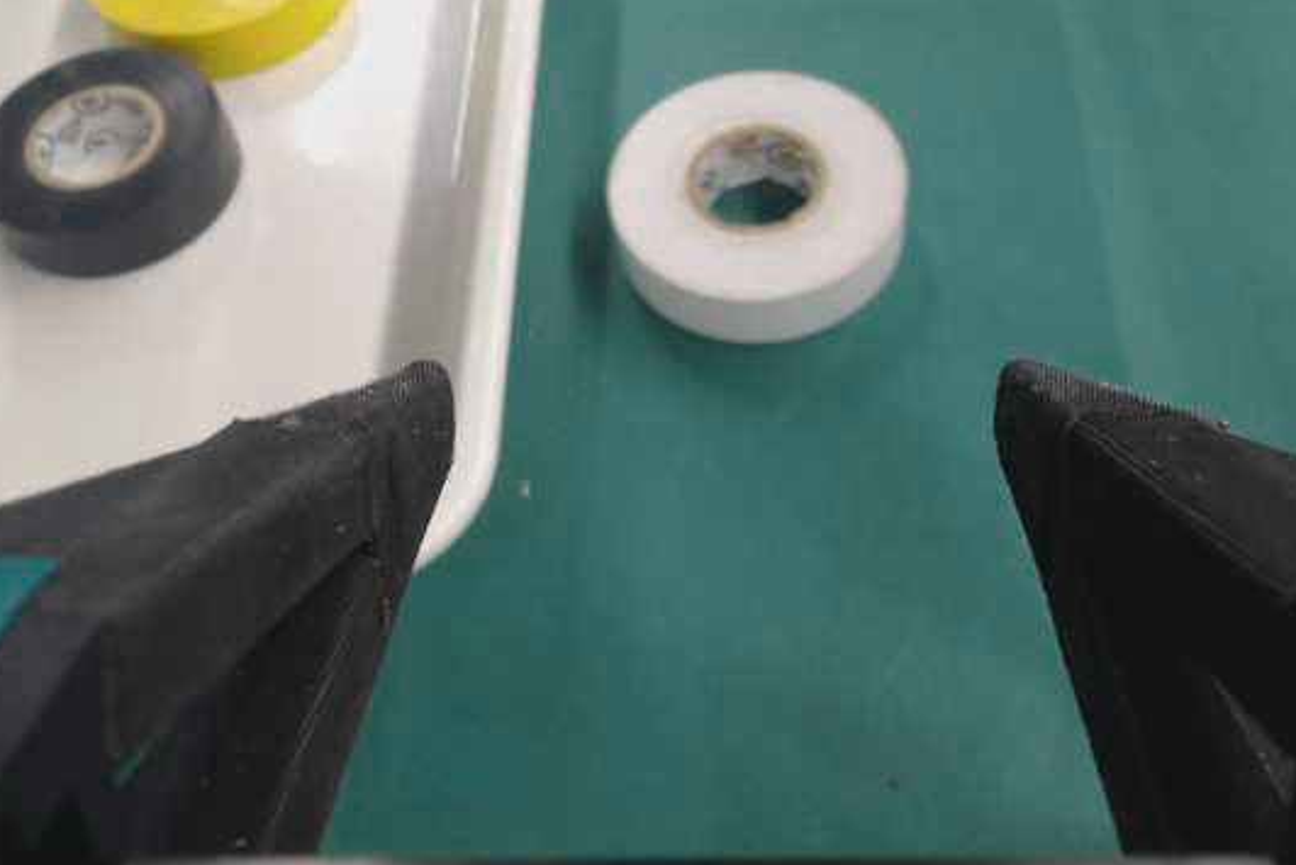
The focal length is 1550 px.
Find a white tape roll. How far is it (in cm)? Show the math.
Position in the image: (785, 147)
Opposite edges: (610, 208), (905, 208)
Span in pixels = 905 - 610 = 295 px
True span ≈ 7.4 cm
Distance = focal length · true span / span in pixels = 1550 · 7.4 / 295 = 38.9 cm
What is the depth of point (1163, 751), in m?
0.128
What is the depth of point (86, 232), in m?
0.395
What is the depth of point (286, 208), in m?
0.422
